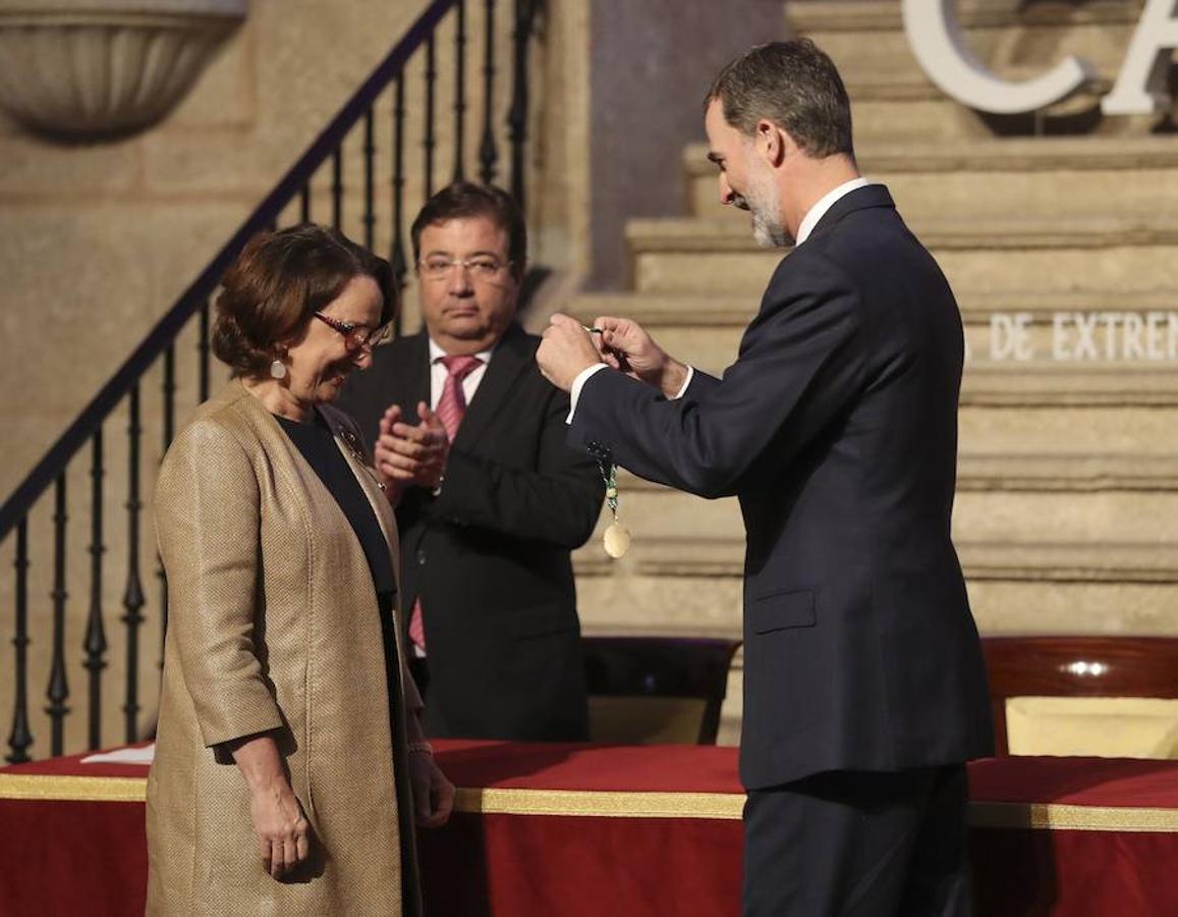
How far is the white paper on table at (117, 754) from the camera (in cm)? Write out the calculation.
Opposite edges: (80, 762), (154, 752)
True size ~ 10.5 cm
Apparent size = sqrt((154 - 80)**2 + (762 - 752)**2) = 75 px
Focal length ~ 4950 px
Depth = focal length * true size / apparent size = 4950 * 10.5 / 75 = 693.0 cm
